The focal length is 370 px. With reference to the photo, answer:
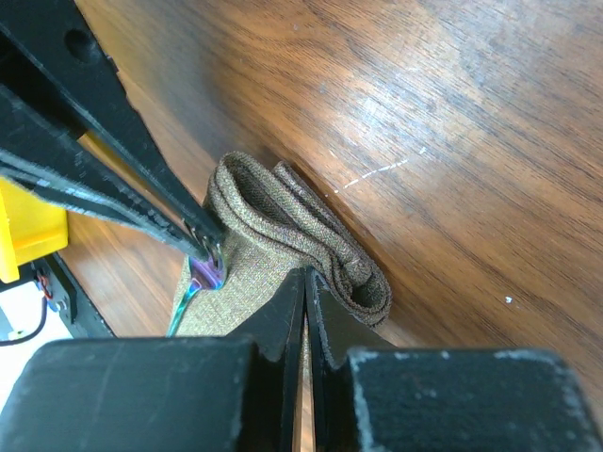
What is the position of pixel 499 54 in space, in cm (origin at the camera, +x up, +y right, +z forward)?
(4.6, 4.9, 9.4)

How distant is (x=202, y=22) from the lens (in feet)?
0.52

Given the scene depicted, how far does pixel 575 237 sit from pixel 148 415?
107 millimetres

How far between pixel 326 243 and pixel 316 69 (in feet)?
0.20

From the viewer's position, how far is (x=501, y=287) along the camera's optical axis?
11.3 centimetres

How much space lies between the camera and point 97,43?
0.11 meters

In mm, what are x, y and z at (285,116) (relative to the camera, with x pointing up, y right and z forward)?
(45, -9, 145)

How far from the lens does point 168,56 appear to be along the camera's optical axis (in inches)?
7.04

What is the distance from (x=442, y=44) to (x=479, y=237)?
0.186 ft

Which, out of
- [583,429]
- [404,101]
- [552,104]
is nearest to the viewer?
[583,429]

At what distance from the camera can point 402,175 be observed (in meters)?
0.12

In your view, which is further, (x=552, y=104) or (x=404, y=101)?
(x=404, y=101)

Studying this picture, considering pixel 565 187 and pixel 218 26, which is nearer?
pixel 565 187

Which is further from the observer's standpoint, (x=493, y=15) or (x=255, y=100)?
(x=255, y=100)

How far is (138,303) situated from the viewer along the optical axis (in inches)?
12.35

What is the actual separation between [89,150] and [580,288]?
0.492 feet

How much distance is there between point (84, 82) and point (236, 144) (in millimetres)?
69

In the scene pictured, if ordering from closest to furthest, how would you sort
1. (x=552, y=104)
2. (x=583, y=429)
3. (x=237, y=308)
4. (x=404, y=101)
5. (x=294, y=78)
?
(x=583, y=429)
(x=552, y=104)
(x=404, y=101)
(x=294, y=78)
(x=237, y=308)

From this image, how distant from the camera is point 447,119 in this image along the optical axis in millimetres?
107

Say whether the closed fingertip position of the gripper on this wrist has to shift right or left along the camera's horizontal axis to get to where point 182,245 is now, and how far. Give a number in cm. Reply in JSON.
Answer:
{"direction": "left", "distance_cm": 4.8}

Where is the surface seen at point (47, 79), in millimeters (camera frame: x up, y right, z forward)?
(43, -74, 103)

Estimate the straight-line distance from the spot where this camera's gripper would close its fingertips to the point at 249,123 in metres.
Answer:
0.07

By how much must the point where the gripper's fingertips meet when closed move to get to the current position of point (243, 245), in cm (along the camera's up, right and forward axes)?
(1.2, -2.6, 0.4)

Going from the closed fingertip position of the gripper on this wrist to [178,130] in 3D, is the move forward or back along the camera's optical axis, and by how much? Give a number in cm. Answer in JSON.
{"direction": "forward", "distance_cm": 4.4}

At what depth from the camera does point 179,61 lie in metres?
0.17

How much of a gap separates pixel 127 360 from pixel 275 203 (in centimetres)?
11.2

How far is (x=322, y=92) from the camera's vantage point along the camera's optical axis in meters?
0.13
